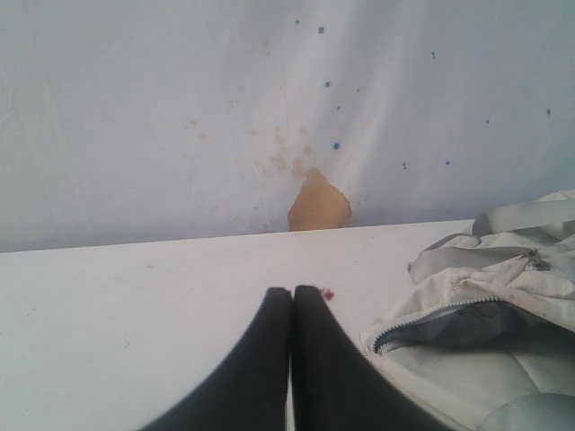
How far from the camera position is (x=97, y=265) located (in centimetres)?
74.4

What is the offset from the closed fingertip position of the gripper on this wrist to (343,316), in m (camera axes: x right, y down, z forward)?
(0.066, 0.110, 0.402)

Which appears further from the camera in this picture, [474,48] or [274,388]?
[474,48]

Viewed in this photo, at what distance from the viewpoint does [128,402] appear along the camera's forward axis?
0.431 m

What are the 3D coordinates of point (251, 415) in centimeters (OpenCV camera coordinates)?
(-0.5, 3.1, 6.3)

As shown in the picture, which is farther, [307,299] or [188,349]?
[188,349]

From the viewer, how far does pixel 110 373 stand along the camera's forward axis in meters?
0.475

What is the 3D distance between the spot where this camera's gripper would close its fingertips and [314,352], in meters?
0.036

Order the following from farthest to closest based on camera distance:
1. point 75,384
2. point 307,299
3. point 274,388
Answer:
point 75,384, point 307,299, point 274,388

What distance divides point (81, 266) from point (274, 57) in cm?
47.0

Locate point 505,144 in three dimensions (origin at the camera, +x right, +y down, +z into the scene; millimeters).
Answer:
(376, -89, 766)

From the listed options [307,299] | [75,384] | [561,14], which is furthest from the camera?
[561,14]

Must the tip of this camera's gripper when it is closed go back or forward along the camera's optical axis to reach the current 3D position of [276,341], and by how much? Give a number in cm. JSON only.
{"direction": "back", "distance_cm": 3.3}

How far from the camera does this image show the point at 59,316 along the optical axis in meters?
0.594

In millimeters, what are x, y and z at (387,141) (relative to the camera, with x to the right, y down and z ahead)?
(177, -95, 771)

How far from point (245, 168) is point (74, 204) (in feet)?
1.073

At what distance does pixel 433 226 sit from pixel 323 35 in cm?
37.0

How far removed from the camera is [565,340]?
1.198 feet

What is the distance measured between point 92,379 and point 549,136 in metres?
0.768

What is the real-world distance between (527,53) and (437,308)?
491 millimetres

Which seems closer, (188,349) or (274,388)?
(274,388)

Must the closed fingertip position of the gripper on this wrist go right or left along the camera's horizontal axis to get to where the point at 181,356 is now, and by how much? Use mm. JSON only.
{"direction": "left", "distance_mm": 117}

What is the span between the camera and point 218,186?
0.813 metres

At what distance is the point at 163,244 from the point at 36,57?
368 mm

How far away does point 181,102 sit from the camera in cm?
74.5

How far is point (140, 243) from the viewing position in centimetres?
82.2

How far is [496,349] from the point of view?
40.1 cm
